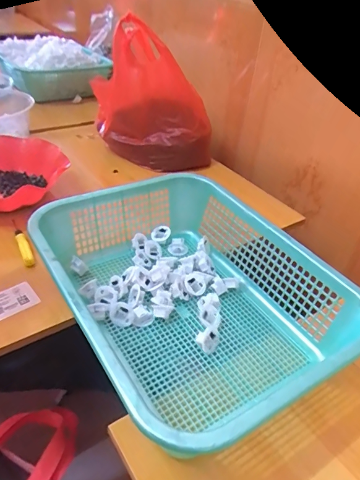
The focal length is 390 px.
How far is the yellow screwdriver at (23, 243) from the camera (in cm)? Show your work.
Edges: (13, 219), (30, 267)
Actual size across the line of sight ≈ 8.2 cm
Size in the image = √((30 - 13)² + (267 - 219)²) = 51 px
Depth = focal length × actual size / size in the image = 390 × 8.2 / 51 = 62.7 cm
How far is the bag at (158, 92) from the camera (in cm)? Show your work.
Edges: (115, 27), (208, 166)
Actual size across the line of sight ≈ 36.5 cm
Size in the image = √((208 - 115)² + (166 - 27)²) = 167 px
Depth = focal length × actual size / size in the image = 390 × 36.5 / 167 = 85.2 cm
